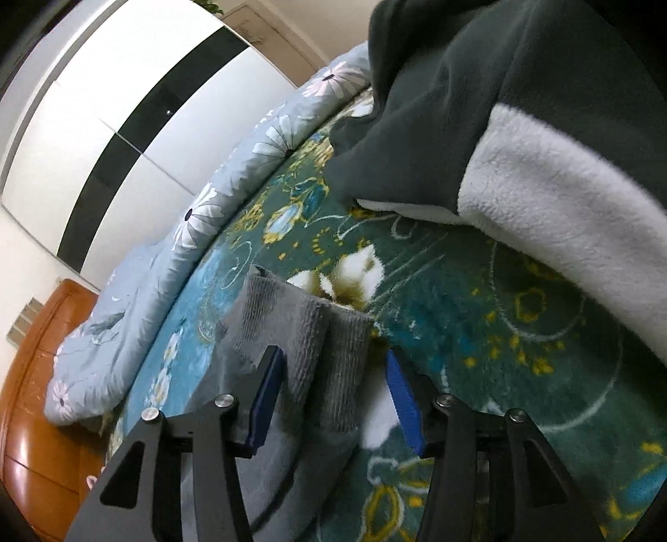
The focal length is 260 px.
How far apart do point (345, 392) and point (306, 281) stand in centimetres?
11.6

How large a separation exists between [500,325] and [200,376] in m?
0.304

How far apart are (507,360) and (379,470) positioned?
0.076m

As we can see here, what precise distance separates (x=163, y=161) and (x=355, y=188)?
1767 mm

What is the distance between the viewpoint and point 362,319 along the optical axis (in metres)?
0.118

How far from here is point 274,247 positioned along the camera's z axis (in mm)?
289

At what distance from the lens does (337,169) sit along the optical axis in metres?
0.182

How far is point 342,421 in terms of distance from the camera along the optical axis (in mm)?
111

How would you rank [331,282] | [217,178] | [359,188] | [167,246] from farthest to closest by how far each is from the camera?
1. [167,246]
2. [217,178]
3. [331,282]
4. [359,188]

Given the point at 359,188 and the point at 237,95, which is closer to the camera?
the point at 359,188

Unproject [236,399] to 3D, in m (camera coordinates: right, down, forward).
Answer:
(-0.032, 0.038, 0.076)

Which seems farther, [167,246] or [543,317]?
[167,246]

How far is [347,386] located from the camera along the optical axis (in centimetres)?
11.5

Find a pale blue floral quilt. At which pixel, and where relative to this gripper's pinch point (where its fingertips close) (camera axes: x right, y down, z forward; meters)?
(216, 199), offset (-0.244, -0.218, 0.343)

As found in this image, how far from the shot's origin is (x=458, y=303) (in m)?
0.116

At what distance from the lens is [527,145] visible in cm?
4.5

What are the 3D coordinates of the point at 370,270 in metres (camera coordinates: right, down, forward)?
(0.025, -0.011, 0.170)

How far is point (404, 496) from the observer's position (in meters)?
0.082
